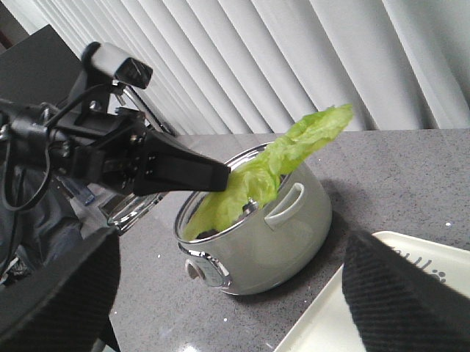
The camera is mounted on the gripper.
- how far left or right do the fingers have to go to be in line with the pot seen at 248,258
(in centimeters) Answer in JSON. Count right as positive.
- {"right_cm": 2.3}
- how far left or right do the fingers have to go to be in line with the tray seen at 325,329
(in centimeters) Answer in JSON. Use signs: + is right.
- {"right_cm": 11.2}
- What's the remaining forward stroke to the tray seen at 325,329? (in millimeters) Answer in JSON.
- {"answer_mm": 238}
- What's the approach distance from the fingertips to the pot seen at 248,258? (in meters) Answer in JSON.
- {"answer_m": 0.320}
